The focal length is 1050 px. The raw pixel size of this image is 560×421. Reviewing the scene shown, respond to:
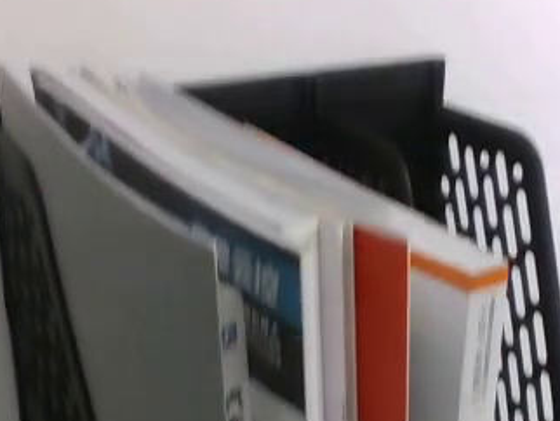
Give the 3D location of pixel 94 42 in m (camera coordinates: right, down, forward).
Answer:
(-0.092, -0.083, 0.546)

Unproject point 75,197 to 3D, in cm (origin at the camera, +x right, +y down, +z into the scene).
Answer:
(-7.5, -0.4, 39.7)

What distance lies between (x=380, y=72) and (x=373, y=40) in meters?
0.024

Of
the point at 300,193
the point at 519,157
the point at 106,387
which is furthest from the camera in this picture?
the point at 519,157

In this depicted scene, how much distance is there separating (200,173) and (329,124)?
24.8 cm

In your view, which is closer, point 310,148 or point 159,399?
point 159,399

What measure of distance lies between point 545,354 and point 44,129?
299 mm

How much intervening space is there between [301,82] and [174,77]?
0.067 metres

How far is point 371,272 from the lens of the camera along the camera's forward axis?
12.08 inches

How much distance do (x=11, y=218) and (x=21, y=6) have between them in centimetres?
10.5

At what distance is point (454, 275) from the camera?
0.338m

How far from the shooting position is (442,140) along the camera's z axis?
604 mm

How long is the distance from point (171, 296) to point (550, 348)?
289 mm

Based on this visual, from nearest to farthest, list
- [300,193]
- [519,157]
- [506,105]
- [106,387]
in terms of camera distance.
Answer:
[300,193] < [106,387] < [519,157] < [506,105]

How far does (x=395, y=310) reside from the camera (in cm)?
30.9

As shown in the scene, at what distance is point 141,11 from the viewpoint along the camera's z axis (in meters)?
0.550

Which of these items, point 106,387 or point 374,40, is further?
point 374,40

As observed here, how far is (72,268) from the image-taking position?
423 mm

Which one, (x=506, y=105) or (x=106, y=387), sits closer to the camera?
(x=106, y=387)

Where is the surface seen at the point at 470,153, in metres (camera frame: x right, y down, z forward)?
(0.105, -0.031, 0.585)

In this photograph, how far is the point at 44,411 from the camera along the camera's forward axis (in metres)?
0.513

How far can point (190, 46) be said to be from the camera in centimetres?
56.6

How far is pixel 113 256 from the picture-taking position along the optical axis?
0.373 metres
